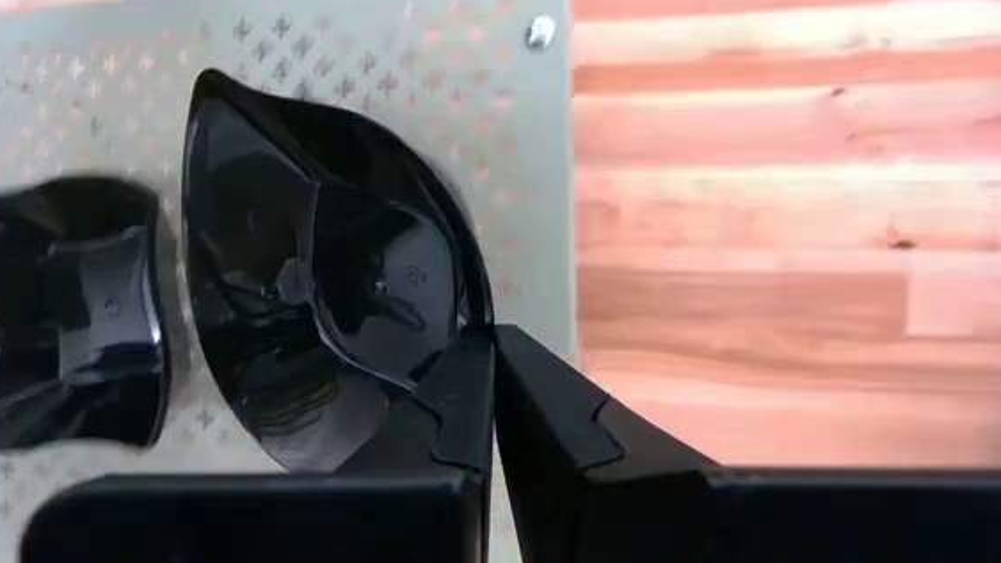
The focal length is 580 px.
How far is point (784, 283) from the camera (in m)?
0.314
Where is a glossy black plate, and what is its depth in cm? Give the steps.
Position in the image: (54, 372)
Edges: (41, 184), (54, 440)
Size in the image = sqrt((54 - 41)^2 + (440 - 184)^2) = 256 px
Real size: about 8.4 cm
Depth = focal length * real size / size in the image = 580 * 8.4 / 256 = 19.0 cm
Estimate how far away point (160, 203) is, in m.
0.215
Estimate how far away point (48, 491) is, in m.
0.223
